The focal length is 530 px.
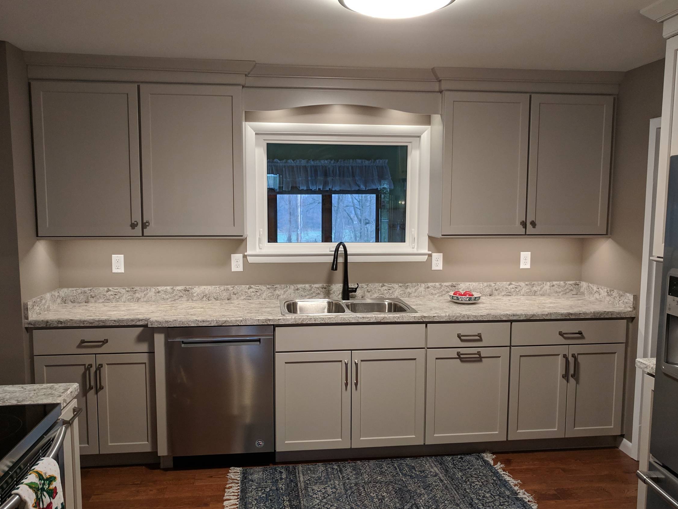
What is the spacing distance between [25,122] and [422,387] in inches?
104

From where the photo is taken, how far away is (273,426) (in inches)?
118

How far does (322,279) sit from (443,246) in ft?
2.78

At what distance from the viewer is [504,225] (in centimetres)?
333

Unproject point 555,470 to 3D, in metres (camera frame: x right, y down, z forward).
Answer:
(1.23, 1.23, 3.02)

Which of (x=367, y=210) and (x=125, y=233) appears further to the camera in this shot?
(x=367, y=210)

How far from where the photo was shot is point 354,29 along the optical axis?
2.50 meters

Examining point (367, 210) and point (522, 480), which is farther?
point (367, 210)

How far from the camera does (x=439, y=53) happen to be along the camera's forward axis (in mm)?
2910

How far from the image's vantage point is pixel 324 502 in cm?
264

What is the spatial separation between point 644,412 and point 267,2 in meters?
2.30

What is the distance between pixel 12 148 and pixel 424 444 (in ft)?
9.13

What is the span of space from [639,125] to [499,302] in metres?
1.32

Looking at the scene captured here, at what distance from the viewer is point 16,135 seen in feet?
9.18

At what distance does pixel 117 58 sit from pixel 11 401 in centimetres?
199

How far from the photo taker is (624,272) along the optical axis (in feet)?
10.7

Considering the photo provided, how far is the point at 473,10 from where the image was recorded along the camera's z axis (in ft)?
7.43

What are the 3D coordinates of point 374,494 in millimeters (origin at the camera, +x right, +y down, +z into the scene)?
(181, 1225, 2713)

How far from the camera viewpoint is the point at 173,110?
10.0ft

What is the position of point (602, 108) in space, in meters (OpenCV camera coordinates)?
(1.64, -0.91, 3.33)
